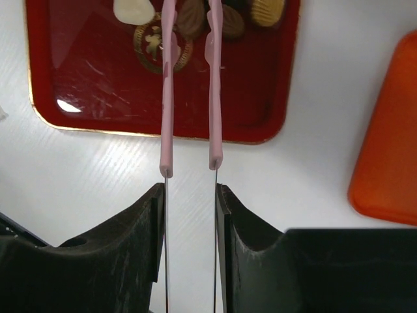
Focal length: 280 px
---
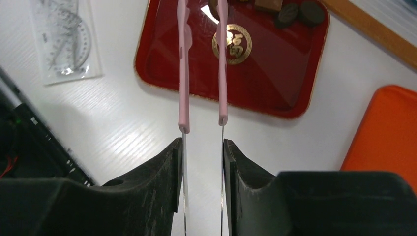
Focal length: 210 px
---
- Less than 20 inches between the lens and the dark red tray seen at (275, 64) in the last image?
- yes
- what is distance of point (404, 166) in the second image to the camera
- 12.2 inches
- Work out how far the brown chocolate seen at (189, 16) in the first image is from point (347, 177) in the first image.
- 8.8 inches
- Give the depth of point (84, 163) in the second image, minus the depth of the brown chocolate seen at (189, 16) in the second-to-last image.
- 2.1 inches
